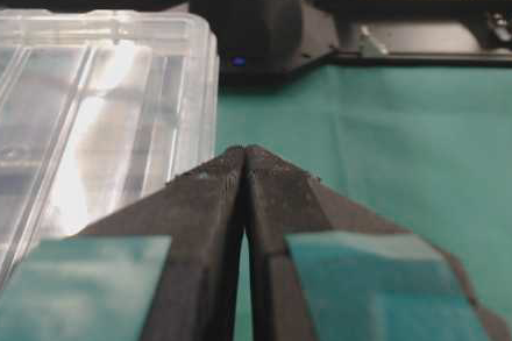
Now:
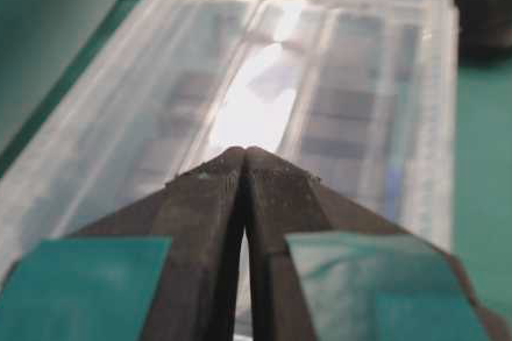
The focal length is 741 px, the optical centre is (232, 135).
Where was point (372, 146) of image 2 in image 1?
[144, 176]
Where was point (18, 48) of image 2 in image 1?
out of view
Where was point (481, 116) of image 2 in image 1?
[269, 140]
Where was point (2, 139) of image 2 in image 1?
out of view
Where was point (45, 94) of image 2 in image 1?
out of view
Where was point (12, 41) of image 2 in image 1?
out of view
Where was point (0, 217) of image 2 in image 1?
out of view
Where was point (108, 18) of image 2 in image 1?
out of view
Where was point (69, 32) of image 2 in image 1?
out of view
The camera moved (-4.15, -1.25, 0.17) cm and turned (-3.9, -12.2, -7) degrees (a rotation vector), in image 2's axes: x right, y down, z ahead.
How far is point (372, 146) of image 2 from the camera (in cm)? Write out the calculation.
Same point in image 1: (144, 176)
Lens distortion: small
Without the rotation = (144, 176) rotated by (3.9, 12.2, 7) degrees = (301, 124)
Parallax in x = 301 - 372 = -71 px
Pixels from centre = 301 - 232 = 69 px
Depth = (focal length × move right - pixels from centre × move ahead) / parallax = (741 × (-4.15) - 69 × 0.17) / (-71) = (-3075.15 - 11.73) / (-71) = -3086.88 / (-71) = 43.5 cm
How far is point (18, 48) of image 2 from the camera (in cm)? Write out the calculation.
Same point in image 1: out of view, so can't triangulate
Depth by eye ≈ 60.6 cm
